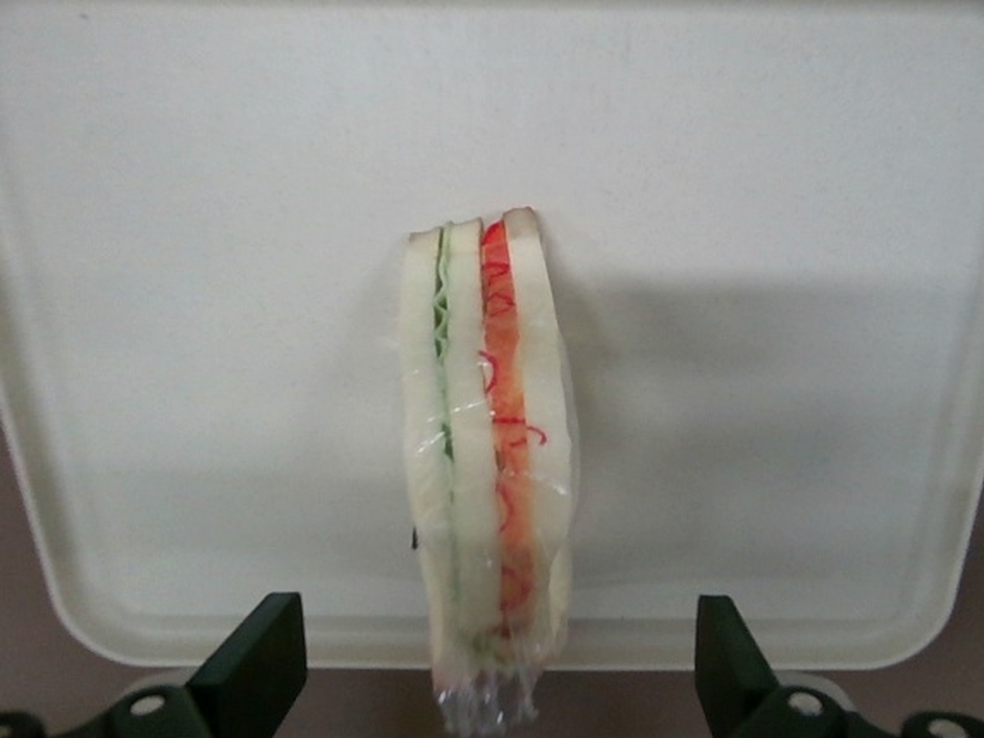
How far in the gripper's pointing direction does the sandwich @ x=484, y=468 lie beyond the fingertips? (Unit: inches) 1.2 in
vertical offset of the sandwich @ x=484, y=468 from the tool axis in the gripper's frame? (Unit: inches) up by 1.0 in
